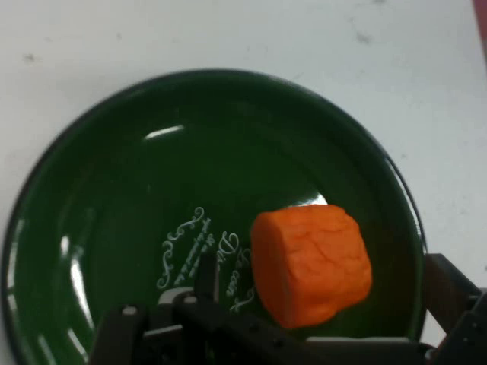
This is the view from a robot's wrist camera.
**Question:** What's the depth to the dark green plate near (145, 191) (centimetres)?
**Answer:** 28.1

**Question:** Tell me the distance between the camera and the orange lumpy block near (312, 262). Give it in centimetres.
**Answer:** 21.9

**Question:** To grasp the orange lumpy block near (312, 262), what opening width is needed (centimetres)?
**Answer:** 6.4

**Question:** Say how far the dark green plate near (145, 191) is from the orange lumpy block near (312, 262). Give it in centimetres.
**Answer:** 11.6

